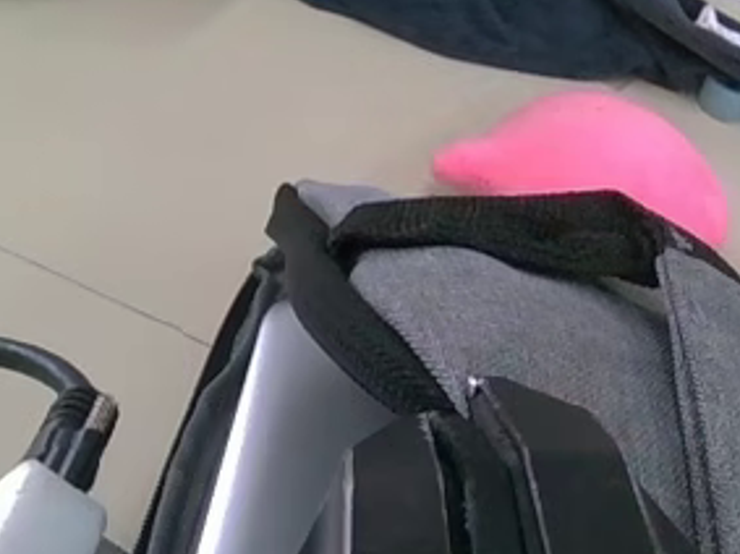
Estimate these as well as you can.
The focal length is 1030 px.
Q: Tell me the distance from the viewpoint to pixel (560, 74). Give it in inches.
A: About 18.7 in.
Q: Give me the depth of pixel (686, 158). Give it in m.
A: About 0.371 m.
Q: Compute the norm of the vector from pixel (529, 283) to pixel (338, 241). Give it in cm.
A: About 2.8 cm.
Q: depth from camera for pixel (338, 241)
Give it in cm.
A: About 14.7 cm.
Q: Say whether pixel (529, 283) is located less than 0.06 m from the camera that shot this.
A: Nope.
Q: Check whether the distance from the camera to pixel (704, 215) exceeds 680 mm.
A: Nope.
